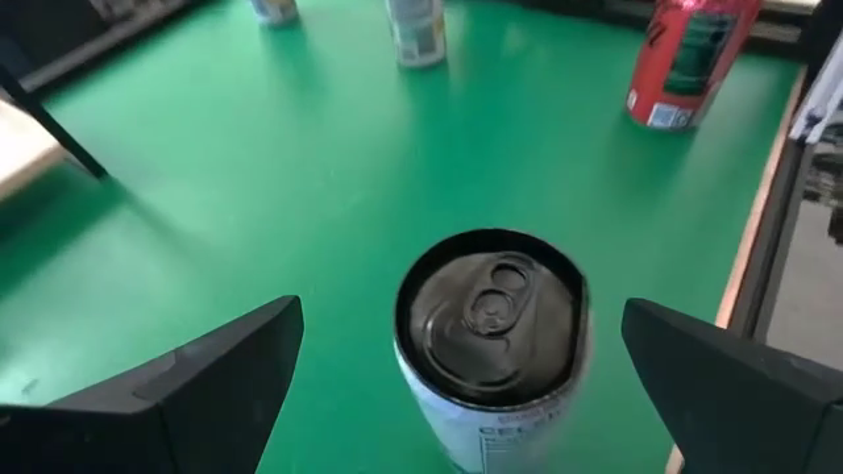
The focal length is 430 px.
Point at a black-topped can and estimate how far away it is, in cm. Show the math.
Pixel: (493, 336)
Opposite edges: (397, 351), (588, 351)
Span in the image = 588 − 397 = 191 px
Physical span ≈ 5.0 cm
Distance = focal length × physical span ÷ span in the image = 430 × 5.0 ÷ 191 = 11.3 cm
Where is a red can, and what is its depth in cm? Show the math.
Pixel: (698, 30)
Opposite edges: (646, 35), (726, 73)
Span in the image = √((726 − 646)² + (73 − 35)²) = 89 px
Physical span ≈ 6.2 cm
Distance = focal length × physical span ÷ span in the image = 430 × 6.2 ÷ 89 = 30.0 cm
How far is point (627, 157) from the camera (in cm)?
35.1
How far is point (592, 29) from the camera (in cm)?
46.2
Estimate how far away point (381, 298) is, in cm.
30.1
